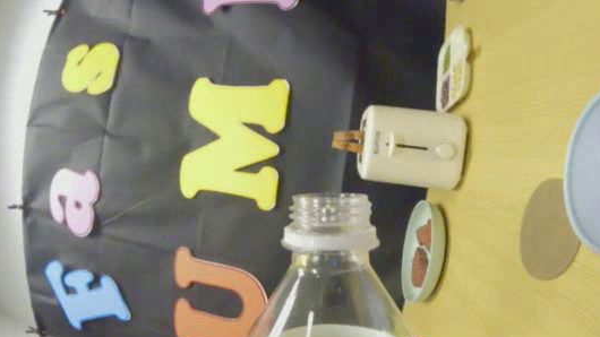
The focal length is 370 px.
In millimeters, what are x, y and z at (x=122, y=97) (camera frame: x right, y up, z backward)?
(-538, 253, -995)

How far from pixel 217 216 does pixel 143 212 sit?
0.25 meters

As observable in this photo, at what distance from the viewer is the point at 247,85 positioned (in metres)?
0.91

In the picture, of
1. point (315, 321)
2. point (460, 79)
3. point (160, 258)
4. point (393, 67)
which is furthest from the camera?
point (160, 258)

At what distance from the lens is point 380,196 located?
839 mm

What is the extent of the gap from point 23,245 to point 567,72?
5.492ft

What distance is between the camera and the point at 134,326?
99.7 cm

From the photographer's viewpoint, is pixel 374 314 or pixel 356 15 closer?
pixel 374 314

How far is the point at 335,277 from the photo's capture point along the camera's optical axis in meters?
0.10

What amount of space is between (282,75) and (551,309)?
81.2 centimetres

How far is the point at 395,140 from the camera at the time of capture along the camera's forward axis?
533 millimetres

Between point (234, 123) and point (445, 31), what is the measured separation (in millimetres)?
592

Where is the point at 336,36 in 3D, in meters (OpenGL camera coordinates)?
(0.084, 0.377, -0.849)

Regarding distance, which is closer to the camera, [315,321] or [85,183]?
[315,321]

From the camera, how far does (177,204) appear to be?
3.158ft

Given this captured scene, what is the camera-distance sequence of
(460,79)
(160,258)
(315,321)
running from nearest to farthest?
(315,321), (460,79), (160,258)

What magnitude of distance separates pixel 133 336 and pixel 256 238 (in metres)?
0.63

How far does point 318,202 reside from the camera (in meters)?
0.11

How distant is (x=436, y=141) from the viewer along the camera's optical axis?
51.9 cm

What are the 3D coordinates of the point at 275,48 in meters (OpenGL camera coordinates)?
(-0.067, 0.354, -0.886)

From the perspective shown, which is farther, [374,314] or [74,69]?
[74,69]

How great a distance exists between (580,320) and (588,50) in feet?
0.87

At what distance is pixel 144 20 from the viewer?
38.34 inches
